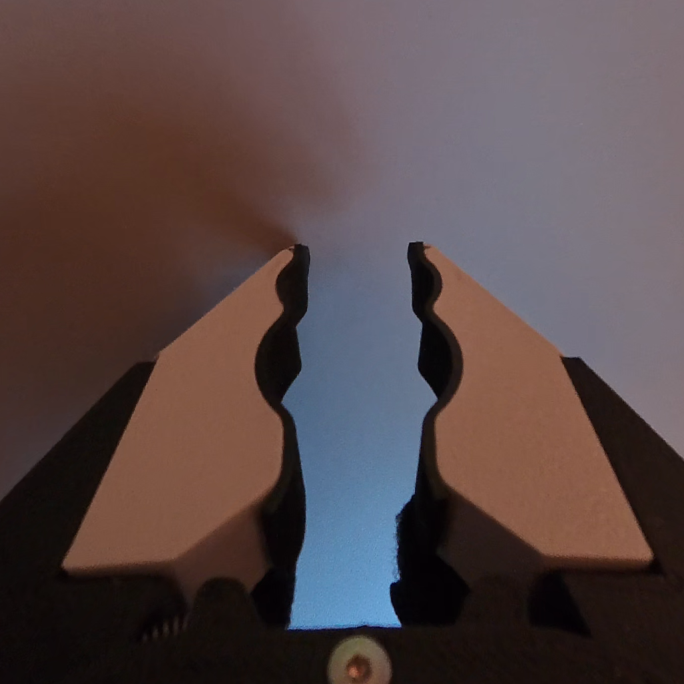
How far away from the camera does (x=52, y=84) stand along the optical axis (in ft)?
0.406

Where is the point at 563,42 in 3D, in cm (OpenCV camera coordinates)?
(8.7, -11.8, 19.5)

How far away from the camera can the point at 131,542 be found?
69mm

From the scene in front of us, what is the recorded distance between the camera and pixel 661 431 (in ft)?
0.782

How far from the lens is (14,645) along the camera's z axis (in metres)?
0.060

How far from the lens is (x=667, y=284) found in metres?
0.234

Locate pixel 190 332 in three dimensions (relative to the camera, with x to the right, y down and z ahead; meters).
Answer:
(-0.028, -0.003, 0.103)

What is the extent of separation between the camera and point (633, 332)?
225 mm

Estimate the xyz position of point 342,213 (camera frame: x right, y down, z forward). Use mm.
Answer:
(0, -40, 160)

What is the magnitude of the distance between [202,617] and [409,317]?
0.124 metres

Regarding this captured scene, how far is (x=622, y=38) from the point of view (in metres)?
0.210

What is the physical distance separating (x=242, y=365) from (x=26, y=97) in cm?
8.6

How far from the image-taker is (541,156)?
0.639 feet

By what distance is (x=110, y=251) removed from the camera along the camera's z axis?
13.3cm
